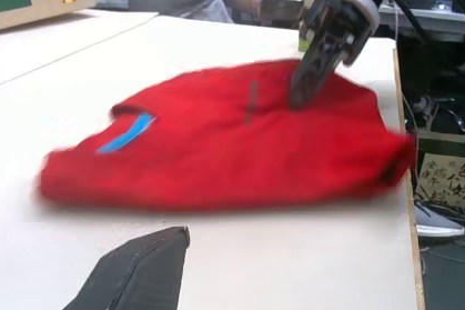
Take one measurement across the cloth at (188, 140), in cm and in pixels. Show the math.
Real size ≈ 22.9 cm
Edges: (62, 150), (383, 125)
Size in the image = √((383 - 62)² + (150 - 125)²) = 322 px
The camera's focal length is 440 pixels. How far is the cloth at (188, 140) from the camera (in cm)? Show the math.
Depth = focal length × real size / size in the image = 440 × 22.9 / 322 = 31.3 cm
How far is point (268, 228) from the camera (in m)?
0.244
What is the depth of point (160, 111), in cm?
33.9
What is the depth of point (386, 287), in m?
0.217
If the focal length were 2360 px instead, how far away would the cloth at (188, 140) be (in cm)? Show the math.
Depth = focal length × real size / size in the image = 2360 × 22.9 / 322 = 167.8 cm
